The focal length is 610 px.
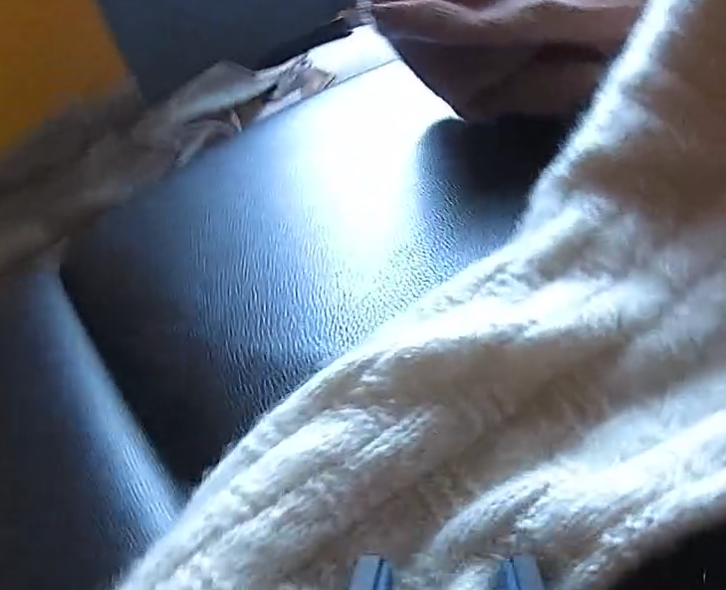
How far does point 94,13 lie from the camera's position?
0.82 meters

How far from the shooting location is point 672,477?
0.374 feet

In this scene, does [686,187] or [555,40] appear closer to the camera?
[686,187]

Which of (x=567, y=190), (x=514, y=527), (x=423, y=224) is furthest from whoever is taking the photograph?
(x=423, y=224)

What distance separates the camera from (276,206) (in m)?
0.33

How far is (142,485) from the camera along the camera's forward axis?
0.20m

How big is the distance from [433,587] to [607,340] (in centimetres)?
7.6

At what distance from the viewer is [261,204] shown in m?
0.34

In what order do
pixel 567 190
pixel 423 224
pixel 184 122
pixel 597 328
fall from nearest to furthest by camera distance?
1. pixel 597 328
2. pixel 567 190
3. pixel 423 224
4. pixel 184 122

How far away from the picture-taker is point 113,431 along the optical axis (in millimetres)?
225

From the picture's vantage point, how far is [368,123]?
1.257ft

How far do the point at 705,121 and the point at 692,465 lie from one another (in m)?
0.13

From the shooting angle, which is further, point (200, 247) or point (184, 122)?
point (184, 122)

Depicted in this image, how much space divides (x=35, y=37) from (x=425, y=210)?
82.3 centimetres

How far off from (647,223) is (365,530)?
0.418 feet

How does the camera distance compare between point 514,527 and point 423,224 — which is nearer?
point 514,527

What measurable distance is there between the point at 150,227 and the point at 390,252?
181 millimetres

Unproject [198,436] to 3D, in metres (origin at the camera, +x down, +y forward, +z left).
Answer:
(0.048, 0.207, 0.059)

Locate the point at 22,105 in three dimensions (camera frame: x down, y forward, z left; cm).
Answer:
(-29.8, 78.1, 50.7)

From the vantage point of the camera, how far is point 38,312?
33.3 cm

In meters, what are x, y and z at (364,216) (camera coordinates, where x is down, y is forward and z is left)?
(-0.037, 0.288, 0.000)

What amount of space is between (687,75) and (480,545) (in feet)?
0.56

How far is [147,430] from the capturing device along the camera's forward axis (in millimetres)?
218
